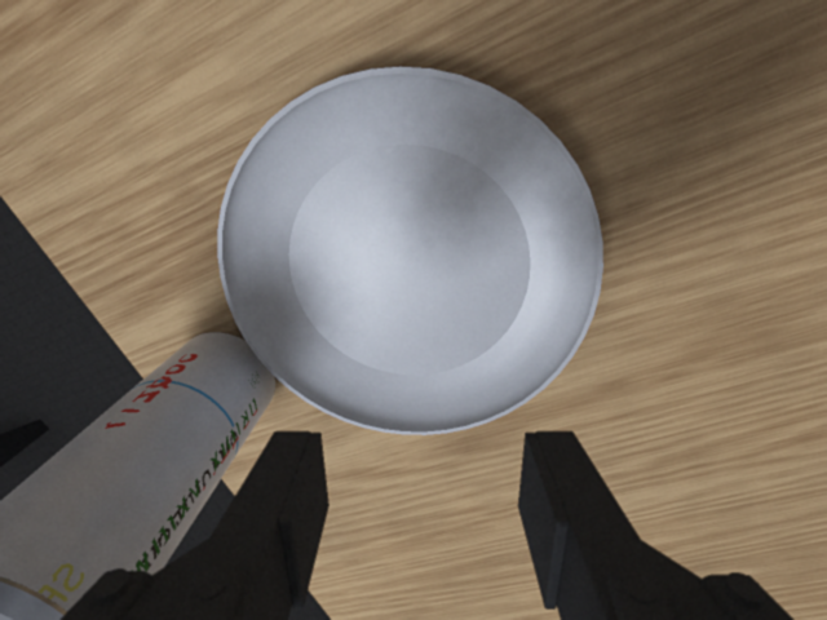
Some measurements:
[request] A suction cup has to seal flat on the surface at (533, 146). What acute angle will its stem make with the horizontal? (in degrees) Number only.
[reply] 58
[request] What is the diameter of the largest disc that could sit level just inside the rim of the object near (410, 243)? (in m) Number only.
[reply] 0.159
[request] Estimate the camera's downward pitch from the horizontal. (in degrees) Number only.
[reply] 65
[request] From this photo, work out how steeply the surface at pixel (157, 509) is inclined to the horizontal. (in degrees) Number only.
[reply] 90
